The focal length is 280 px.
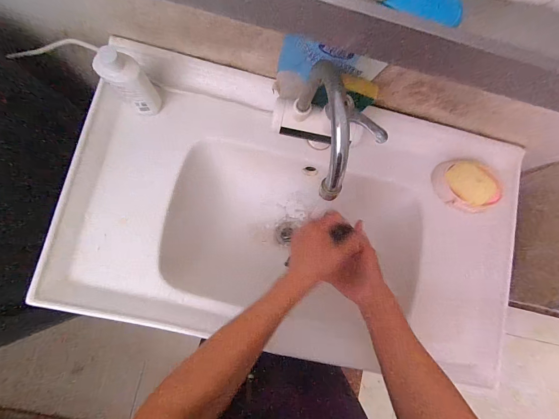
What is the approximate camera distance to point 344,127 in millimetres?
268

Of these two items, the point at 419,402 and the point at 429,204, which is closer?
the point at 419,402

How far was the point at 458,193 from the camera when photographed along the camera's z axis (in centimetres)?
51.2

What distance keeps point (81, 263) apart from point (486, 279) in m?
0.724

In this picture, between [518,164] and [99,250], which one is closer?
[99,250]

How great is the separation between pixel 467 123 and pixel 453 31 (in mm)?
367

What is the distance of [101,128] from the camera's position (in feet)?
1.585

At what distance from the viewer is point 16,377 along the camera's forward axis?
0.425m

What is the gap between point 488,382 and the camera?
49.3 centimetres

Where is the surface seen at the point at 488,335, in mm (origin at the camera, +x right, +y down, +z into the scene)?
(380, 230, 510)

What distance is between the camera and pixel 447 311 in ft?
1.720

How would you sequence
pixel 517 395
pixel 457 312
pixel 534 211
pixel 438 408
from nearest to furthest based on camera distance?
1. pixel 438 408
2. pixel 457 312
3. pixel 534 211
4. pixel 517 395

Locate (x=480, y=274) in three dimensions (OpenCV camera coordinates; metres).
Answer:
(0.380, 0.123, 0.529)

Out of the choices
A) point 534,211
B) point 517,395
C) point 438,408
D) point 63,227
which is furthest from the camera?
point 517,395

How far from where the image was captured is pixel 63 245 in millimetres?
455

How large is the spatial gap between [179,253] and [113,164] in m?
0.199

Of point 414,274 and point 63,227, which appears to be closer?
point 63,227

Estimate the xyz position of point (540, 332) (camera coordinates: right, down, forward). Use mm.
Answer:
(1214, 571, 1299)

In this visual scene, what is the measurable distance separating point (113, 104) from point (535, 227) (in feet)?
2.769

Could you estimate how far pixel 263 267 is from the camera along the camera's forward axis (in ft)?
2.085

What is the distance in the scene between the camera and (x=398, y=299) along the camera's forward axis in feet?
1.747

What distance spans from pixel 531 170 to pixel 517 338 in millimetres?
1193

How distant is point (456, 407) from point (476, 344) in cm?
23.1
